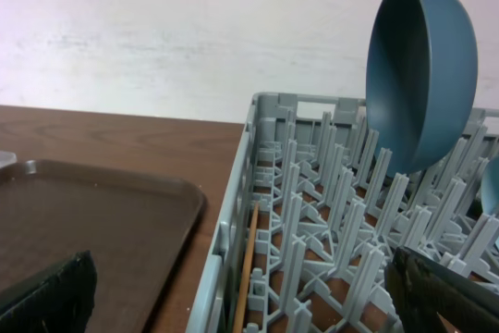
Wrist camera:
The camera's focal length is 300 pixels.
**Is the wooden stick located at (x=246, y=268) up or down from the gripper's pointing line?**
down

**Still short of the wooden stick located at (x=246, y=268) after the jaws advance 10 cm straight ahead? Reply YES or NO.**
YES

